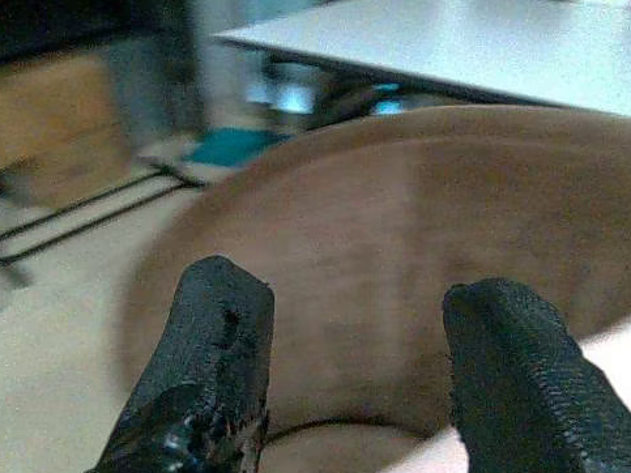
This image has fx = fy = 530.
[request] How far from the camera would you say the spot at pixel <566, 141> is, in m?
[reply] 0.492
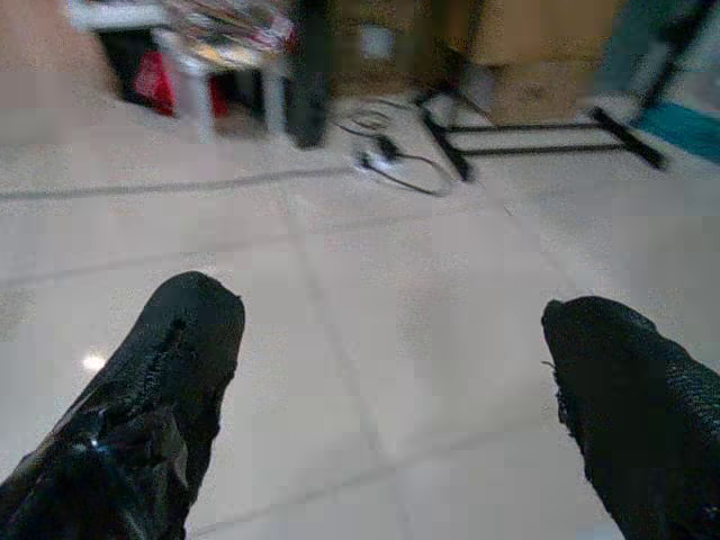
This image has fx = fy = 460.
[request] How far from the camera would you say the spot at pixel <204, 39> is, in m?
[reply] 1.067
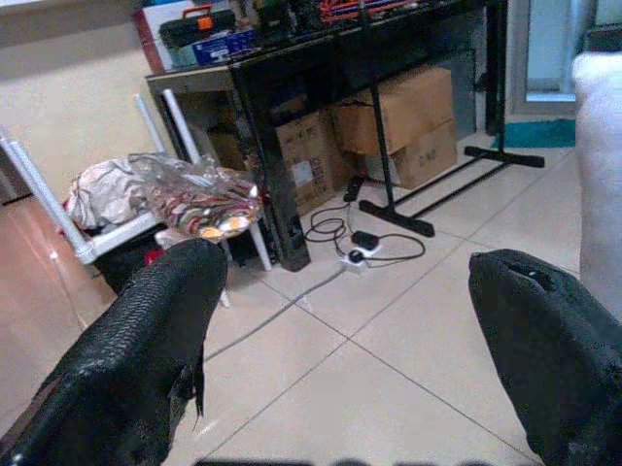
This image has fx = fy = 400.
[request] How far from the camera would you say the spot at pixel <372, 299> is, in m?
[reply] 1.142
